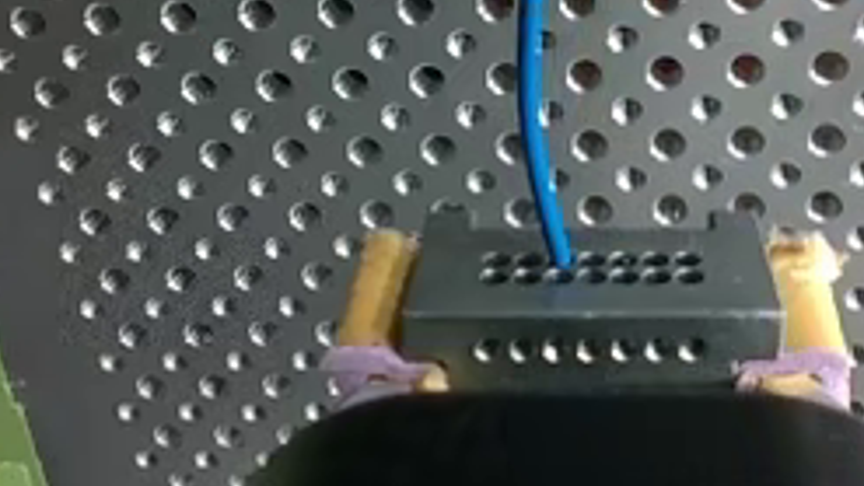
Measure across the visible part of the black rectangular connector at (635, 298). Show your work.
True span ~ 4.1 cm
Edges: (404, 298), (774, 298)
Apparent span = 774 - 404 = 370 px
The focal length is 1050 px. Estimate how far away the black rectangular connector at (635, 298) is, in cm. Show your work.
Depth = focal length * true span / apparent span = 1050 * 4.1 / 370 = 11.6 cm
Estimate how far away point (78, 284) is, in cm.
30.5
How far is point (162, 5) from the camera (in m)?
0.262
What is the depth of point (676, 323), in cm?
11.3
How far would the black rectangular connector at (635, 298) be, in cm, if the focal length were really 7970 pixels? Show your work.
Depth = focal length * true span / apparent span = 7970 * 4.1 / 370 = 88.3 cm
